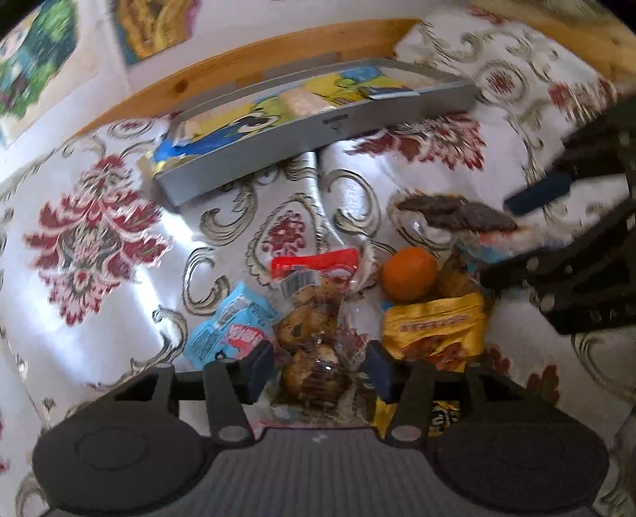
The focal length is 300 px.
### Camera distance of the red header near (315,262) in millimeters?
192

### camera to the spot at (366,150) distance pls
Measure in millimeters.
245

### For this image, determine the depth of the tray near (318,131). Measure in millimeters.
247

